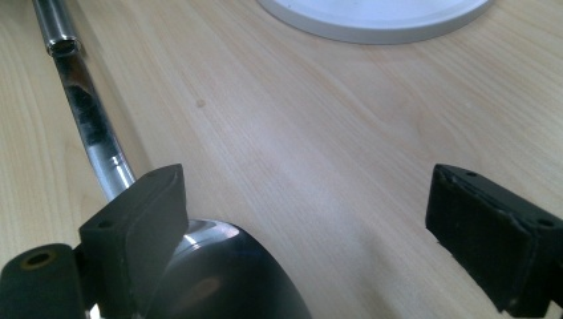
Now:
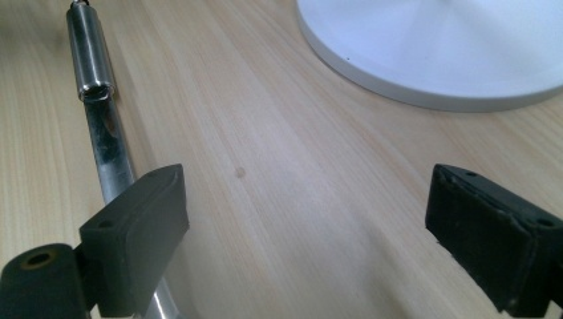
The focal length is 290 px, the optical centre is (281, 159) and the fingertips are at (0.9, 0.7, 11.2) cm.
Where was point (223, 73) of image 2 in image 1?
[183, 29]
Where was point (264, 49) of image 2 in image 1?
[219, 8]
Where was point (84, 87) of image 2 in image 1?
[50, 41]
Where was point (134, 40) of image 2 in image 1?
[96, 4]
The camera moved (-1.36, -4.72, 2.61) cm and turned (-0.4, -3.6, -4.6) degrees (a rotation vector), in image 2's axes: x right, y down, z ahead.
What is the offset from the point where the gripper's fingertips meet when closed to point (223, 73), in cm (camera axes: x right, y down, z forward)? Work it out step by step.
In image 1: (183, 29)
Lens distortion: small
With the camera's turn undone = (183, 29) rotated by (0.4, 3.6, 4.6) degrees = (213, 22)
Disparity in y = 22 - 73 = -51 px
Pixels from centre = 22 - 159 = -137 px
Depth = (focal length * move down - pixels from centre * move ahead) / disparity = (290 * (-4.72) - (-137) * 2.61) / (-51) = (-1368.8 - (-357.57)) / (-51) = -1011.23 / (-51) = 19.8 cm
Right of the camera = (x - centre x) * depth / focal length = (223 - 281) * 19.8 / 290 = -4.0 cm
Down from the camera = (y - centre y) * depth / focal length = (73 - 159) * 19.8 / 290 = -5.9 cm
From the fingertips = (right, down, depth) - fingertips = (-4.0, -5.9, 19.8) - (0.9, 0.7, 11.2) = (-4.9, -6.6, 8.6) cm
Between the fingers? no
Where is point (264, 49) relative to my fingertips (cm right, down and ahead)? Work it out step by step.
In image 1: (219, 8)
Lens distortion: small
With the camera's turn undone = (219, 8) rotated by (0.4, 3.6, 4.6) degrees = (250, 3)
Disparity in y = 3 - 49 = -46 px
Pixels from centre = 3 - 159 = -156 px
Depth = (focal length * move down - pixels from centre * move ahead) / disparity = (290 * (-4.72) - (-156) * 2.61) / (-46) = (-1368.8 - (-407.16)) / (-46) = -961.64 / (-46) = 20.9 cm
Right of the camera = (x - centre x) * depth / focal length = (264 - 281) * 20.9 / 290 = -1.2 cm
Down from the camera = (y - centre y) * depth / focal length = (49 - 159) * 20.9 / 290 = -7.9 cm
From the fingertips = (right, down, depth) - fingertips = (-1.2, -7.9, 20.9) - (0.9, 0.7, 11.2) = (-2.1, -8.6, 9.7) cm
Between the fingers? no
